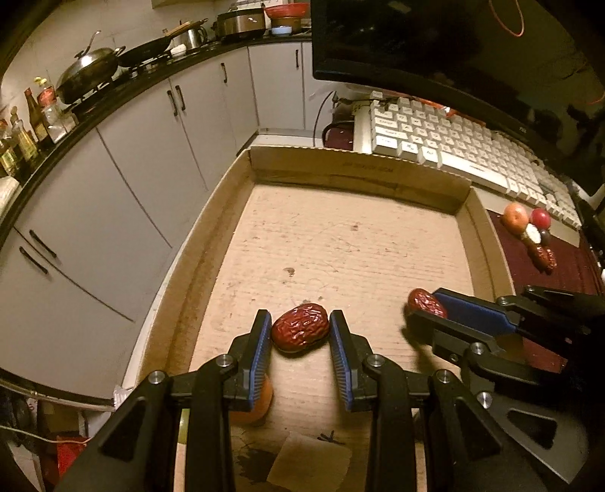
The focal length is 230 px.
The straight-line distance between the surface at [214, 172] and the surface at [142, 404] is 129.9 cm.
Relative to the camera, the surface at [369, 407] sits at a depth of 6.5 cm.
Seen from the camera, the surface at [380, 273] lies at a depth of 15.2 cm.
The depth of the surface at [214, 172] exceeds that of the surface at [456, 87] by 96.0 cm.
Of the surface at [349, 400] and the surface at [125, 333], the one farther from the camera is the surface at [125, 333].
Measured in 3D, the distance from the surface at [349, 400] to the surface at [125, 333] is 99.4 cm.
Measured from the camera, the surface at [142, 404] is 5.1 cm away.
